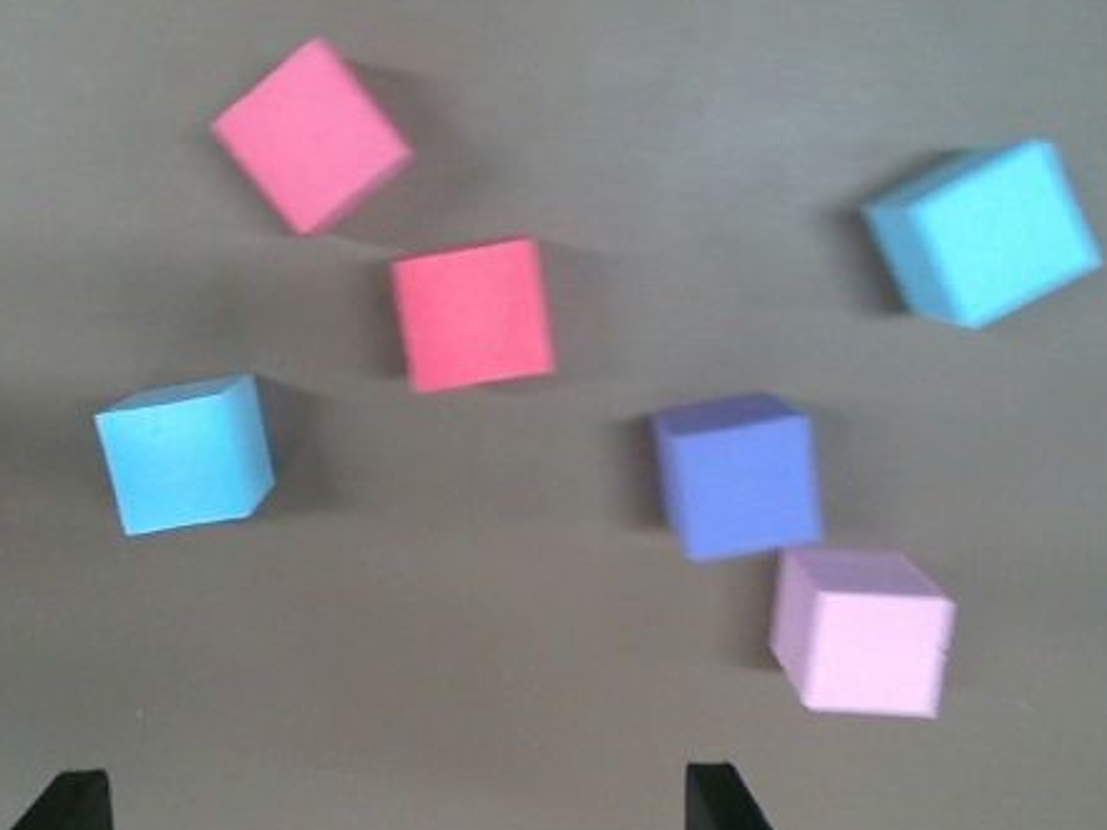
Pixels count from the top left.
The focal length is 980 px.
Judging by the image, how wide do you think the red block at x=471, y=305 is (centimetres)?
6.3

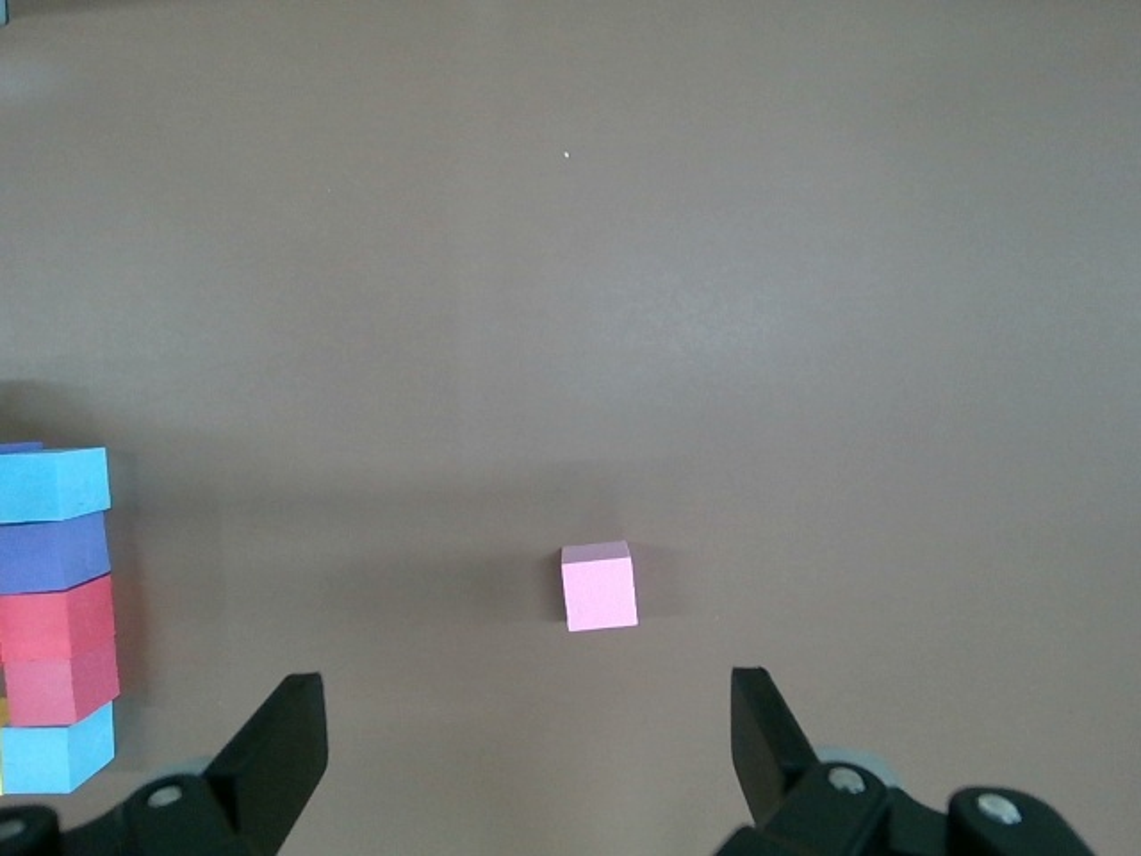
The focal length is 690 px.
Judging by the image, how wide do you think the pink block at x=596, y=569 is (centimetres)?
6.0

